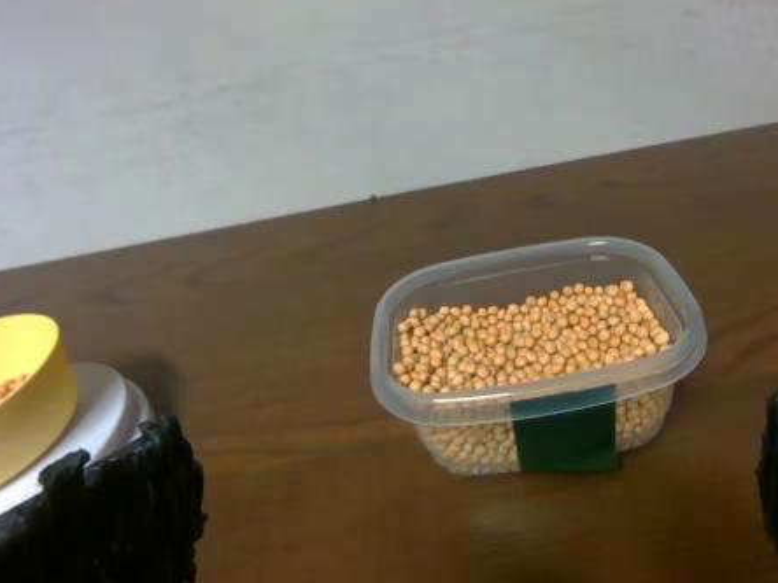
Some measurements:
am I lined up on the green label to within 0.05 m
Return a boolean.
False
Determine whether the bowl at [7, 347] is within 0.18 m of the end-effector fingertips. Return a boolean.
False
Determine if the end effector, advanced 0.2 m along its pointing direction, would still be short of the green label. Return a boolean.
False
